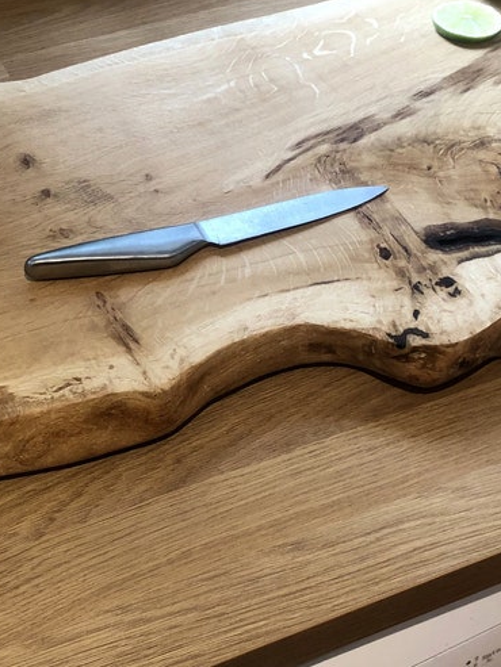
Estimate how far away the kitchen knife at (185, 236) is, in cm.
76.6
